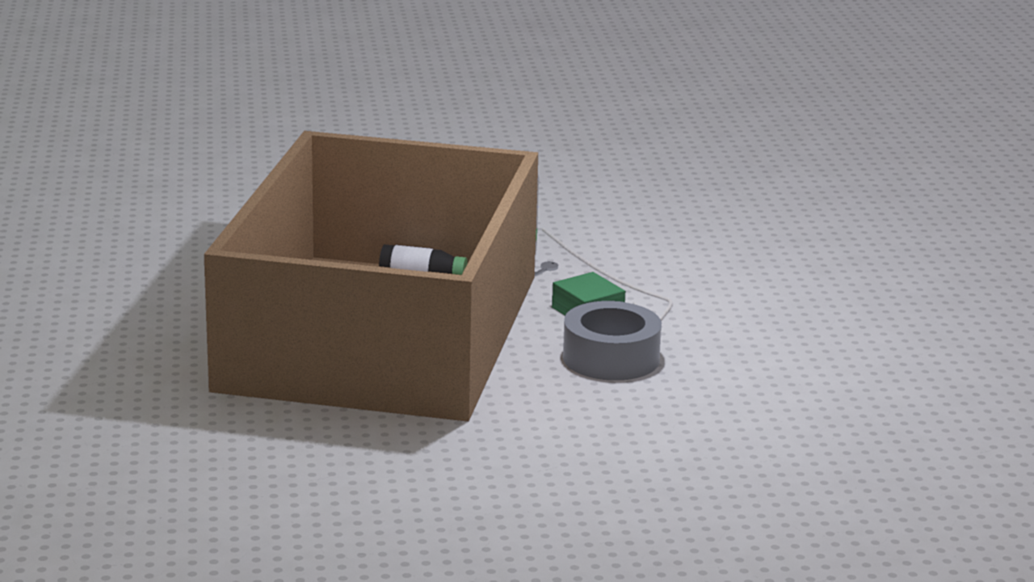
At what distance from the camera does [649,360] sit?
255.7 centimetres

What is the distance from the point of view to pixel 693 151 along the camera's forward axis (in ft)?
10.588

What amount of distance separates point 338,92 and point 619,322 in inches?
37.73

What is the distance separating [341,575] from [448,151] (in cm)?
74.8

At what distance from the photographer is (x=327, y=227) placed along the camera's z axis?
2.815m

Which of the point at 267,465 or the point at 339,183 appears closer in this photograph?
the point at 267,465

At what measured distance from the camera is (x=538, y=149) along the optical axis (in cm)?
322.0

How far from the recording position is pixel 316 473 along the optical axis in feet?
7.652

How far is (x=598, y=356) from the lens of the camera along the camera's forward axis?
2538mm

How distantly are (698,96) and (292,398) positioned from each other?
118.5 centimetres

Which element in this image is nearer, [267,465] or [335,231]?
[267,465]

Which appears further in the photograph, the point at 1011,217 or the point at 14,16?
the point at 14,16

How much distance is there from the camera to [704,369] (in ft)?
8.466

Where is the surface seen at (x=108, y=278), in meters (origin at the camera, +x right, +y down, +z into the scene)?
(-0.511, -0.016, 2.769)

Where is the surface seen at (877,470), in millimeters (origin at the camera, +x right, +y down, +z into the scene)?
(386, 192, 2368)

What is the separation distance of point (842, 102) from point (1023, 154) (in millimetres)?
318

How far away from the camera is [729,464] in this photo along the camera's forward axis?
2373mm

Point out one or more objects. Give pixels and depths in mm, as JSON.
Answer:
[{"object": "bottle", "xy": [421, 259], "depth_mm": 2750}]
